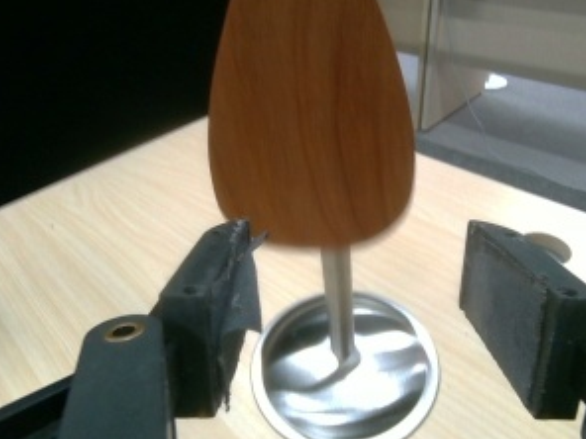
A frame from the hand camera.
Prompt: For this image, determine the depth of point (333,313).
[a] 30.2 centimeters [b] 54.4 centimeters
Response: [a] 30.2 centimeters

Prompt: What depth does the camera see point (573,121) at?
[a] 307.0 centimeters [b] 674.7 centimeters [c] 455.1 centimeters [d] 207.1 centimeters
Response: [d] 207.1 centimeters

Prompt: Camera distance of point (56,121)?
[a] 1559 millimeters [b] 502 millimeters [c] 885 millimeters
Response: [c] 885 millimeters

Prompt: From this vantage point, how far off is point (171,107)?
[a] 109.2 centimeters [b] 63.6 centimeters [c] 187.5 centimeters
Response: [a] 109.2 centimeters

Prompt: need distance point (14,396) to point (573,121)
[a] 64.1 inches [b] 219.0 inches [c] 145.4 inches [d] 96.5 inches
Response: [d] 96.5 inches

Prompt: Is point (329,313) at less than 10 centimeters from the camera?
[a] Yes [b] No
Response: [b] No

